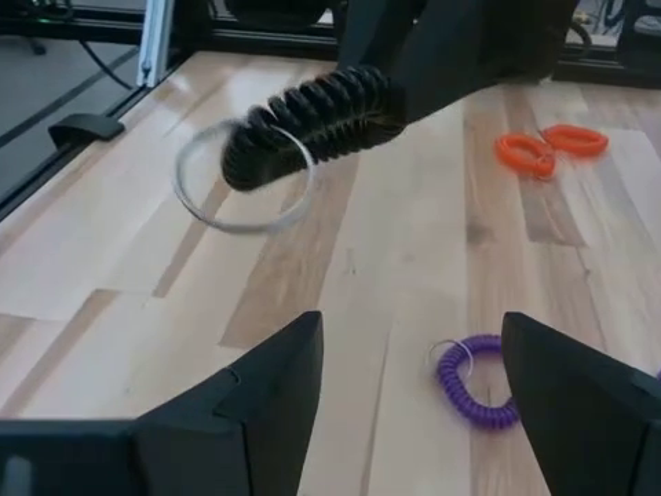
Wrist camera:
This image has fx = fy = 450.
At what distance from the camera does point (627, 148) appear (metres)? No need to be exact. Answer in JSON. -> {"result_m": 0.38}
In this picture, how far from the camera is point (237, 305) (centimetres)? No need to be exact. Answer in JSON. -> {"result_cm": 26}
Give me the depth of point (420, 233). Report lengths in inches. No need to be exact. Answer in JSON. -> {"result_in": 12}
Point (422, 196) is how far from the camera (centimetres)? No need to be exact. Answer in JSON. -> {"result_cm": 33}
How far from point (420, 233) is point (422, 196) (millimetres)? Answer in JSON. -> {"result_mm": 43}
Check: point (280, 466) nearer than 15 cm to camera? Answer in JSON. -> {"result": true}
